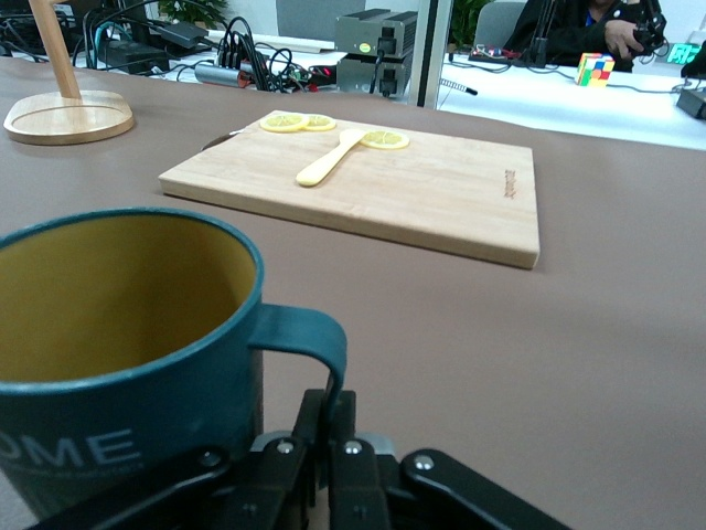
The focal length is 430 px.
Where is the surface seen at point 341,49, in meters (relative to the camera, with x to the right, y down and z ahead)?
(-0.026, -0.383, 0.739)

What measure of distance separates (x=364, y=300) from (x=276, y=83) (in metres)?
0.60

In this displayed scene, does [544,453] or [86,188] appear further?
[86,188]

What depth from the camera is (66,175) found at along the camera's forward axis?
41.5cm

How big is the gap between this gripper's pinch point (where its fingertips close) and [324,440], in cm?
3.0

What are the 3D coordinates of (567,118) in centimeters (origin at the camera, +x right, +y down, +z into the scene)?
(35.6, -25.5, 71.6)

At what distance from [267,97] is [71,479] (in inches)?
26.71

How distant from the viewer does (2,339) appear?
116 mm

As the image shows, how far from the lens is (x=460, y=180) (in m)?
0.41

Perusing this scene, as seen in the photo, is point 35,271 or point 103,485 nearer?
point 103,485

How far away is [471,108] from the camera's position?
2.433ft

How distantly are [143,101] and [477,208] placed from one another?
54.4 centimetres

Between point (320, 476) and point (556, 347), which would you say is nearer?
point (320, 476)

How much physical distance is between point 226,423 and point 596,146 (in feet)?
2.02

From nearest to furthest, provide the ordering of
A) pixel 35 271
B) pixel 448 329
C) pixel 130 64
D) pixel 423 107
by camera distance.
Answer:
pixel 35 271 < pixel 448 329 < pixel 423 107 < pixel 130 64

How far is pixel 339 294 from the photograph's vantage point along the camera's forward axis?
28.6 cm

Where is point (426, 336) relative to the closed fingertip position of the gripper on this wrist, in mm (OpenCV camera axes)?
(52, -22, 93)

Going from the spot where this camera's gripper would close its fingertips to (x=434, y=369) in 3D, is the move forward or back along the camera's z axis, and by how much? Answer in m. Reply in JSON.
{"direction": "forward", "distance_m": 0.072}

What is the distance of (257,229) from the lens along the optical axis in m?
0.35

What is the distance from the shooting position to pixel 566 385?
0.23 m

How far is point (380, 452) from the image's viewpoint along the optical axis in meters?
0.18

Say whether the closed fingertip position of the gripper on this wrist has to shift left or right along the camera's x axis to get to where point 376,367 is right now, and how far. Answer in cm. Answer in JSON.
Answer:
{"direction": "right", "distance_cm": 2.1}

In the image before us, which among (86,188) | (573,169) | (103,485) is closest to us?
(103,485)

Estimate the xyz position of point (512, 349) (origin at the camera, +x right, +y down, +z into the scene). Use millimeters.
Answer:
(92, 47, 251)

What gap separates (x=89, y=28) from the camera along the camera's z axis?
887 mm

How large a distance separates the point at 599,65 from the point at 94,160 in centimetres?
100.8

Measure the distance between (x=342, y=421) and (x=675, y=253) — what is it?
35.0 cm
